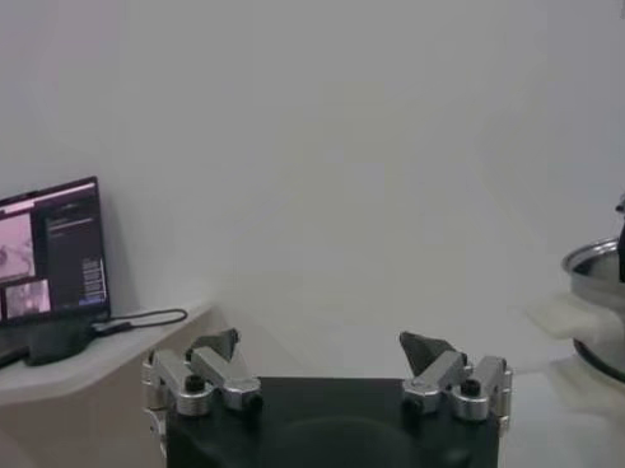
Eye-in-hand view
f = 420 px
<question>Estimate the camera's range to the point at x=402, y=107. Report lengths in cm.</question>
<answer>Estimated at 67.7 cm.</answer>
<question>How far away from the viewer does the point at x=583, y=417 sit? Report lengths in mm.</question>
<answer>I'd estimate 508 mm.</answer>
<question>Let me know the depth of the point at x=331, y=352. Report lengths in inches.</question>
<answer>28.1 in from the camera.</answer>
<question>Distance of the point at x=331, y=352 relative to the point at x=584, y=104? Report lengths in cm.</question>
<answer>I get 54.8 cm.</answer>
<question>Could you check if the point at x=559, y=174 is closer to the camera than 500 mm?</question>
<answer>nope</answer>
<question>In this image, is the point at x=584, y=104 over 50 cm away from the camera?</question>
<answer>yep</answer>
